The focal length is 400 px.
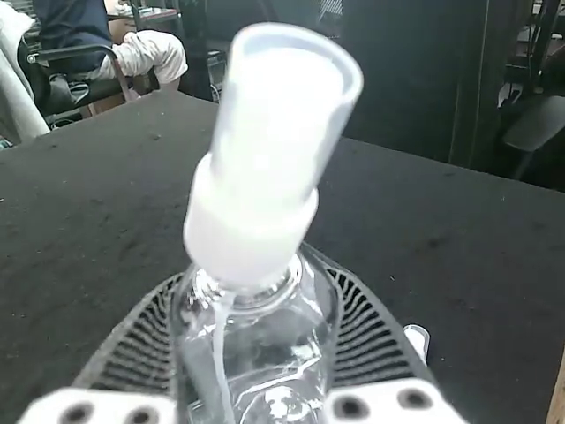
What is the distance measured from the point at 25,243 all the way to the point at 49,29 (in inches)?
40.31

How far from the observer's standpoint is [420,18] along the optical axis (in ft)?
1.91

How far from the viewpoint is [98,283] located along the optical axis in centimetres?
31.9

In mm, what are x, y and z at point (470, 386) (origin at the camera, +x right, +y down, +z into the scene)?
(115, 107, 240)

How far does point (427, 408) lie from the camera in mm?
76

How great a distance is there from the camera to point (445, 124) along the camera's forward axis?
2.167 ft

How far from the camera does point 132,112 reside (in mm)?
569

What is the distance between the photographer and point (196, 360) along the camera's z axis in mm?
102

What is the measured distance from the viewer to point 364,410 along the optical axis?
7.6cm

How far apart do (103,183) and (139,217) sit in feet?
0.29

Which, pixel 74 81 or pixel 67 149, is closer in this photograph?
pixel 67 149

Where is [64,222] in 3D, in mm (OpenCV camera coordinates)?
(-203, 15, 384)

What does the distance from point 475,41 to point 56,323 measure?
1.970 feet

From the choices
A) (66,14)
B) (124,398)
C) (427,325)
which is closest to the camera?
(124,398)

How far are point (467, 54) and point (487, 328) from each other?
0.45 metres

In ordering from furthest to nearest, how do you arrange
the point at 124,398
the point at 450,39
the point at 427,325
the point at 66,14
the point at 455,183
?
the point at 66,14 → the point at 450,39 → the point at 455,183 → the point at 427,325 → the point at 124,398

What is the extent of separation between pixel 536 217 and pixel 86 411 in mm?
376

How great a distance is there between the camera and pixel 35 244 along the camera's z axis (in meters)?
0.36

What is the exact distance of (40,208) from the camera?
0.41 meters

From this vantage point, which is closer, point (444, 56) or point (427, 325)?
point (427, 325)

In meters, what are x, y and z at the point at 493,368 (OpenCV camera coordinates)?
(0.133, 0.100, 0.247)

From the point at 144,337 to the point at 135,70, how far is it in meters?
1.33
